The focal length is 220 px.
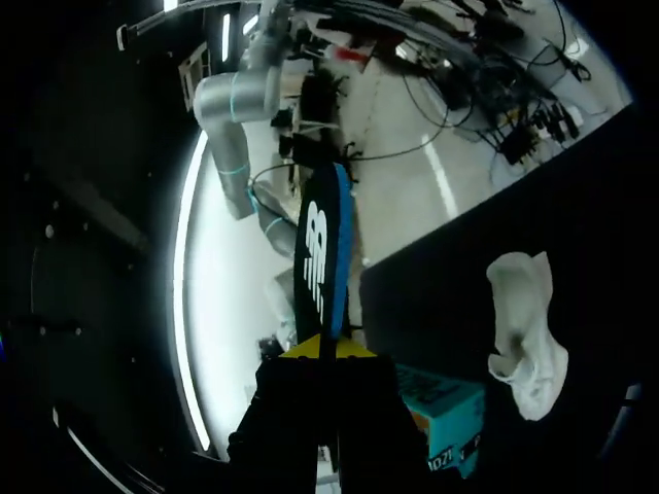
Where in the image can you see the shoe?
(527, 340)

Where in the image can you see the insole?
(320, 257)

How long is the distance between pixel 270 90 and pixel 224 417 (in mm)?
3766

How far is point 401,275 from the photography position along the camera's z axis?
2.110ft

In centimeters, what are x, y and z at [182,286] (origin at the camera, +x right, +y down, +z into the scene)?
(-221.5, 51.5, 271.4)

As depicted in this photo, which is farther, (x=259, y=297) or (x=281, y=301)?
(x=259, y=297)

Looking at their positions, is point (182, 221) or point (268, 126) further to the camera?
point (268, 126)

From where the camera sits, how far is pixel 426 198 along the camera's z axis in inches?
61.47

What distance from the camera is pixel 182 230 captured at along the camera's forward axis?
2.698 m

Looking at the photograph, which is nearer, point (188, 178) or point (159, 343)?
point (159, 343)

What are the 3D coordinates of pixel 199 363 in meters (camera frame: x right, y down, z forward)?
(-1.916, 1.637, 2.470)

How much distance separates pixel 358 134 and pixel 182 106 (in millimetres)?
3166

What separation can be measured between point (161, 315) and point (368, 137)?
3.697 meters

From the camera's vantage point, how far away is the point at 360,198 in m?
2.736

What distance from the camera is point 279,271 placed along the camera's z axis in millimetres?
3101

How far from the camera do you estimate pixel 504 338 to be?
0.686ft

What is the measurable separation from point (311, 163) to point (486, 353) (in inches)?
101.64

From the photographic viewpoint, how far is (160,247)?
2.523 meters

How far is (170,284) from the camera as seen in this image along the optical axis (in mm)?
2336
